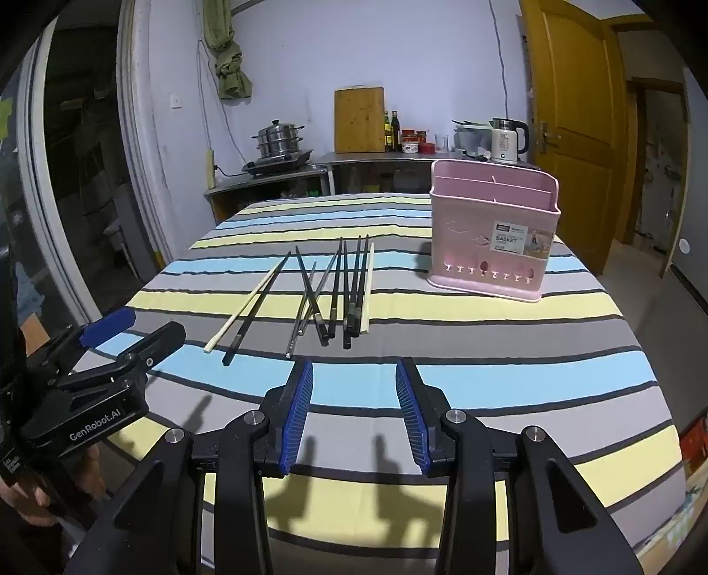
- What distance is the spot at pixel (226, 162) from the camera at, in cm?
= 147.9
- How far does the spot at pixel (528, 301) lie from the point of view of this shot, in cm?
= 26.5
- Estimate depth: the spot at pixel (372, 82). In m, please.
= 1.297
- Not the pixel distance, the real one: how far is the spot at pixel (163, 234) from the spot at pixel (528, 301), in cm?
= 153.3
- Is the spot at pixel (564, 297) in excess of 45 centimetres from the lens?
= nope
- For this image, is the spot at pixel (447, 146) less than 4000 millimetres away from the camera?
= yep
